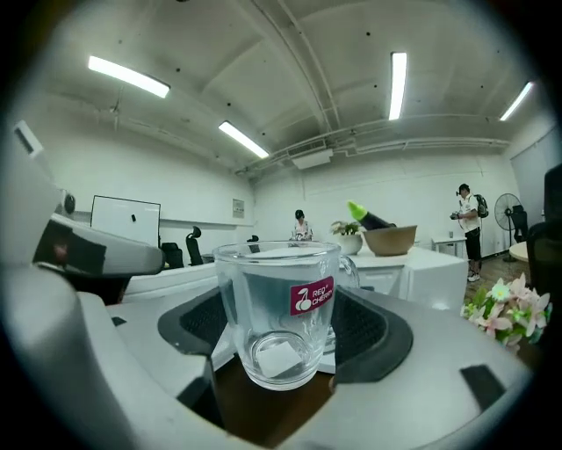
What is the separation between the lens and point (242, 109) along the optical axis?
215.9 centimetres

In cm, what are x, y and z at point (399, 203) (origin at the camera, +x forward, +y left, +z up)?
(247.8, -277.9, 46.6)

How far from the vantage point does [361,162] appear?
116.88 inches

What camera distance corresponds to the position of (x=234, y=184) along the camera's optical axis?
4013mm

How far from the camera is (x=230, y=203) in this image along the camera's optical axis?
387.4cm

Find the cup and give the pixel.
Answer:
(279, 299)

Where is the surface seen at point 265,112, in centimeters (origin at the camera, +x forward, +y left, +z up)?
(231.1, 32.4, 234.7)

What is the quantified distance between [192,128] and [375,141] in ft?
14.401

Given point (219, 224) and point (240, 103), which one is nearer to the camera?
point (240, 103)

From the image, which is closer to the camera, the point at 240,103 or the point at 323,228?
the point at 240,103

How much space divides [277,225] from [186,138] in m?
3.364

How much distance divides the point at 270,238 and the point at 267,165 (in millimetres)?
2275

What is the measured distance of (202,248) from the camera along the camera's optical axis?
3.071m

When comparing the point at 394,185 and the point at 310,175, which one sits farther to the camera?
the point at 310,175

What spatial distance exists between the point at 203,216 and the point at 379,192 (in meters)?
4.445

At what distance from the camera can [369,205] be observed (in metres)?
2.879

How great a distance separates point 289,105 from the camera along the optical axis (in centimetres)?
217.5

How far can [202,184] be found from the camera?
311.6 cm
